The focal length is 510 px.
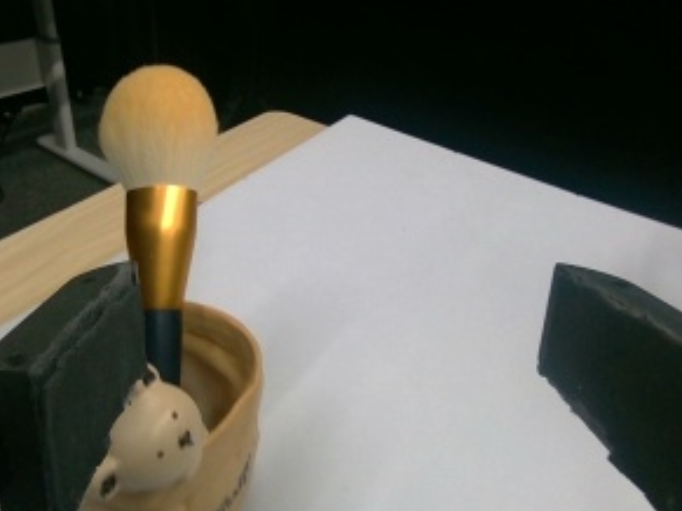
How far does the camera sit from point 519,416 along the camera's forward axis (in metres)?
0.29

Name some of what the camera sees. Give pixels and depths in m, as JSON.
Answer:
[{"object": "makeup brush", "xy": [158, 198], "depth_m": 0.184}]

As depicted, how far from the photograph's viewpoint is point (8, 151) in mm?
1681

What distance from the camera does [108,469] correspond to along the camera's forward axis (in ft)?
0.41

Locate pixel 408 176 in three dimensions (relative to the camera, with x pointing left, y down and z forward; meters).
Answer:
(-0.062, -0.073, 0.484)

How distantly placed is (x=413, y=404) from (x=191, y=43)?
1320 mm

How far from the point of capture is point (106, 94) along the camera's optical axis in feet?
7.15

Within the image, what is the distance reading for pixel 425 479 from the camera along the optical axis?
24.6 cm

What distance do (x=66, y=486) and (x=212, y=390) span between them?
0.15 m

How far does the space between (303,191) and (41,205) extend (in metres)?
1.38

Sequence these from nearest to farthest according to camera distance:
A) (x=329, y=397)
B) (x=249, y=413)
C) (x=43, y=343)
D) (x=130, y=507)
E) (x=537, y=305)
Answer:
(x=43, y=343), (x=130, y=507), (x=249, y=413), (x=329, y=397), (x=537, y=305)

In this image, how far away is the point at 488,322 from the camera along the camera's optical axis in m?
0.34

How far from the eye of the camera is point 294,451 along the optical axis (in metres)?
0.24

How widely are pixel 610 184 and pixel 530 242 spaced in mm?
298

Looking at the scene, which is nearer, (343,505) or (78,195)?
(343,505)

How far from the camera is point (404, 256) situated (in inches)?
15.13

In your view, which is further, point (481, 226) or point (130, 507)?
point (481, 226)

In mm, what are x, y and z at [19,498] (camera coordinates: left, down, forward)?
(41, 31, 62)
